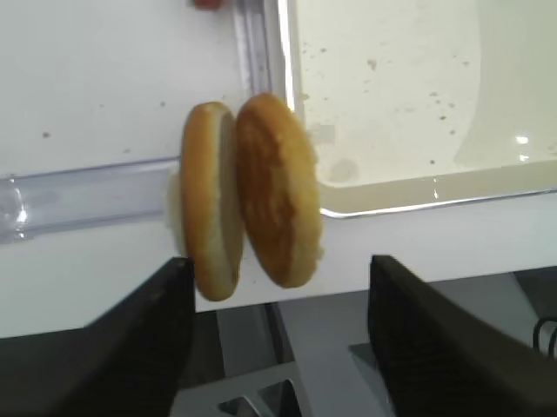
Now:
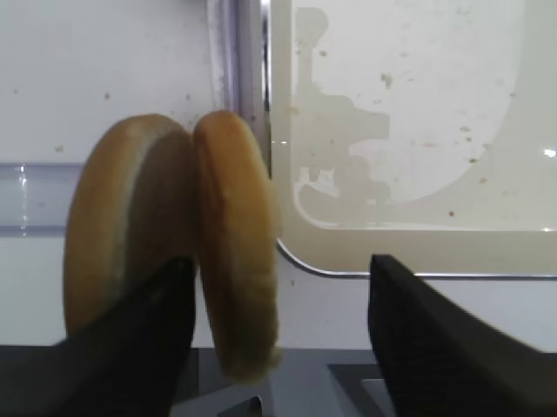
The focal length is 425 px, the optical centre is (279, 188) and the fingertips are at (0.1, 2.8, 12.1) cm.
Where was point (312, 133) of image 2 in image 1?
[321, 112]
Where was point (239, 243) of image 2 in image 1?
[294, 165]
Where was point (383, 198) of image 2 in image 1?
[378, 157]
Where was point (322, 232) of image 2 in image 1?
[336, 189]
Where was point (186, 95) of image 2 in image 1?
[222, 96]
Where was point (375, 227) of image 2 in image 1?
[375, 181]
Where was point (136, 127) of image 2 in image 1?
[209, 106]
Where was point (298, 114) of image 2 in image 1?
[309, 98]
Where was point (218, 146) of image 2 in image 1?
[265, 111]
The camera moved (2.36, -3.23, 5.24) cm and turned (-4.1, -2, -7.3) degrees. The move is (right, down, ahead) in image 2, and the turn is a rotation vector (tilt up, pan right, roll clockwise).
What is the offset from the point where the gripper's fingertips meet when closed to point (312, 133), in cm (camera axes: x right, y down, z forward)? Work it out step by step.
Match in image 1: (321, 112)
Lens distortion: small
With the camera's turn undone = (321, 112) rotated by (4.1, 2, 7.3) degrees = (348, 87)
Shift in y = 87 - 133 = -46 px
Pixels from centre = 87 - 188 = -101 px
Depth = (focal length × move down - pixels from centre × move ahead) / shift = (425 × (-3.23) - (-101) × 5.24) / (-46) = (-1372.75 - (-529.24)) / (-46) = -843.51 / (-46) = 18.3 cm
Right of the camera = (x - centre x) × depth / focal length = (312 - 279) × 18.3 / 425 = 1.4 cm
Down from the camera = (y - centre y) × depth / focal length = (133 - 188) × 18.3 / 425 = -2.4 cm
From the fingertips = (right, down, depth) - fingertips = (1.4, -2.4, 18.3) - (0.1, 2.8, 12.1) = (1.3, -5.2, 6.2) cm
If I closed now, would that point be between the fingertips? no
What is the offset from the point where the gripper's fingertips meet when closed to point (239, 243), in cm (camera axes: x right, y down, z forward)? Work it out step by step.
Match in image 1: (294, 165)
Lens distortion: small
With the camera's turn undone = (294, 165) rotated by (4.1, 2, 7.3) degrees = (314, 137)
Shift in y = 137 - 243 = -106 px
Pixels from centre = 137 - 188 = -51 px
Depth = (focal length × move down - pixels from centre × move ahead) / shift = (425 × (-3.23) - (-51) × 5.24) / (-106) = (-1372.75 - (-267.24)) / (-106) = -1105.51 / (-106) = 10.4 cm
Right of the camera = (x - centre x) × depth / focal length = (239 - 279) × 10.4 / 425 = -1.0 cm
Down from the camera = (y - centre y) × depth / focal length = (243 - 188) × 10.4 / 425 = 1.3 cm
From the fingertips = (right, down, depth) - fingertips = (-1.0, 1.3, 10.4) - (0.1, 2.8, 12.1) = (-1.1, -1.5, -1.7) cm
If I closed now, would that point be between the fingertips? no
